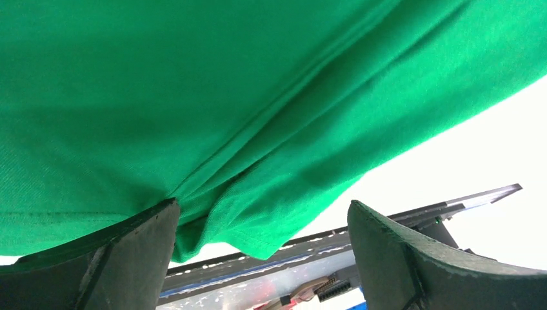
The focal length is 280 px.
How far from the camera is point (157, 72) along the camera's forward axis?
0.086m

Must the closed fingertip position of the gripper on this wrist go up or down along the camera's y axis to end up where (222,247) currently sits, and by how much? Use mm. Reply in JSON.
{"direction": "down", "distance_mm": 56}

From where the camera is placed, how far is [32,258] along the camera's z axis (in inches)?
2.78

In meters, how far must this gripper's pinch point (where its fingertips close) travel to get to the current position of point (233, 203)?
0.017

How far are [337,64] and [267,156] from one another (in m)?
0.054

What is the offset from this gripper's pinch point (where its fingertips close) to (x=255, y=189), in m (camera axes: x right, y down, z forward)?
(-0.004, -0.007, 0.001)

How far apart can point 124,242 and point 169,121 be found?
0.044 metres

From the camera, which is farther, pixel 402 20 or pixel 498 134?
pixel 498 134

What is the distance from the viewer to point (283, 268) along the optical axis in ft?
1.348

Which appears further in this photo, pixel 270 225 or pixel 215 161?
pixel 270 225

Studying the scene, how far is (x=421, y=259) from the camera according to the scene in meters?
0.073

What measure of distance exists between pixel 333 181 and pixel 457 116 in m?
0.079

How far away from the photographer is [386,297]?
0.095 metres

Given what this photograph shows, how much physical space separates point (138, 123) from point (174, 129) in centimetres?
1.3

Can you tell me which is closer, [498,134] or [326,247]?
[498,134]

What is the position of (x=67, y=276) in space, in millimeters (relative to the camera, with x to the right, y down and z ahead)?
(-52, 29, 67)

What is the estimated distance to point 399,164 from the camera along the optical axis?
0.738 ft

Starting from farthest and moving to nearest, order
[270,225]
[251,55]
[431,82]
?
[270,225] → [431,82] → [251,55]

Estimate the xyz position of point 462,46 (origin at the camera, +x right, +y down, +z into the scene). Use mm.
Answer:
(84, -50, 125)

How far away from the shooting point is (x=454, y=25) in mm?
112

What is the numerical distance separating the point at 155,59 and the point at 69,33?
2.1cm

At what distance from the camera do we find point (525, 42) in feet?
0.441

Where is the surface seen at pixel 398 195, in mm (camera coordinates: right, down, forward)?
(136, 42, 309)

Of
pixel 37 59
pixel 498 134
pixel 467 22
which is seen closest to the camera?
pixel 37 59

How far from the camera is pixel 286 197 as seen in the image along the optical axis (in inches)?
6.44

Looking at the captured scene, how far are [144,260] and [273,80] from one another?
0.279 ft

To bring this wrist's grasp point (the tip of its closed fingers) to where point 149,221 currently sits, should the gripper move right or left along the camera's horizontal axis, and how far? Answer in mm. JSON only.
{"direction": "left", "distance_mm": 43}
